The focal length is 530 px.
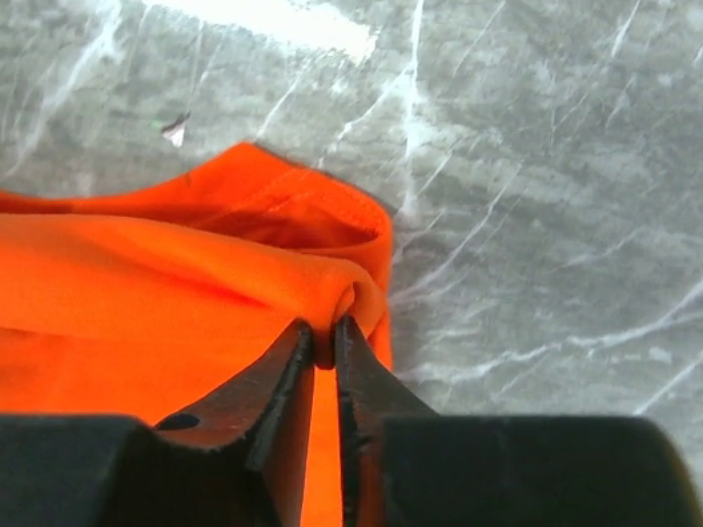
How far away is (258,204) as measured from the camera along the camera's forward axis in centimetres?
19.5

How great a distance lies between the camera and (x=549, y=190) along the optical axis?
0.604 ft

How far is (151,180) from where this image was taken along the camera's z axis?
8.09 inches

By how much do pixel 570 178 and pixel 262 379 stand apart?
13.4 centimetres

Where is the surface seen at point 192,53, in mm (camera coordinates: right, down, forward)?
(-58, -76, 187)

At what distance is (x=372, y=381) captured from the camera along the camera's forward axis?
96mm

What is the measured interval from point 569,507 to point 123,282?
0.172 m

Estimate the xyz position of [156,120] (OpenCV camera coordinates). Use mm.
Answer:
(-74, -55, 197)

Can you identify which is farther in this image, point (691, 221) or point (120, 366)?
point (120, 366)

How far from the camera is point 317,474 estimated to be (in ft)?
0.658

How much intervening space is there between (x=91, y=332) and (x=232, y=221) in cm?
6.5

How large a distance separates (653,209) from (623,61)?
0.051m

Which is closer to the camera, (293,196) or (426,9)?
(426,9)

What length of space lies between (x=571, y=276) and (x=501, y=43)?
86mm

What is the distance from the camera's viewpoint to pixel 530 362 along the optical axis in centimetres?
20.7

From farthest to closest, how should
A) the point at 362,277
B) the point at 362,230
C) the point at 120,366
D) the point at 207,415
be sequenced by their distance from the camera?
the point at 120,366 > the point at 362,230 > the point at 362,277 > the point at 207,415

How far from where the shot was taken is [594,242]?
188 mm

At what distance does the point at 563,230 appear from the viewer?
0.188 m

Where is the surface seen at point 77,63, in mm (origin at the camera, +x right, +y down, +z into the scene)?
(-104, -76, 194)

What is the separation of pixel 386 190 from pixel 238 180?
0.182 feet

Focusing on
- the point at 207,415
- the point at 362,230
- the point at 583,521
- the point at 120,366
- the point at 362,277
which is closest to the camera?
the point at 583,521

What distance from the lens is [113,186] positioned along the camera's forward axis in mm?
209
